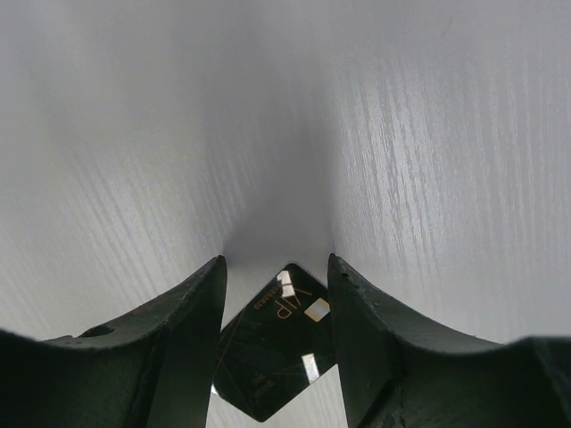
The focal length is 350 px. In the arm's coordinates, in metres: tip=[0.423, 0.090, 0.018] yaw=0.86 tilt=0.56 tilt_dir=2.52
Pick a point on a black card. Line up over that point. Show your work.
Black card: pixel (277, 348)
Going straight down, the gripper lands at: (277, 258)
Error right in the image ≈ -0.001 m
Error up in the image ≈ -0.048 m
Image right, in the arm's axes = (cos(yaw), sin(yaw)) = (cos(0.86), sin(0.86)) = (0.652, 0.758)
Image up, in the arm's axes = (-sin(yaw), cos(yaw)) = (-0.758, 0.652)
Move = error right × image right + error up × image up = -0.001 × (0.652, 0.758) + (-0.048) × (-0.758, 0.652) = (0.036, -0.032) m
New position = tip + move = (0.423, 0.090) + (0.036, -0.032) = (0.459, 0.058) m
Length of the move = √(0.036² + (-0.032)²) = 0.048 m
Lined up to begin with (within 0.02 m)? 0.048 ≥ 0.02, so no
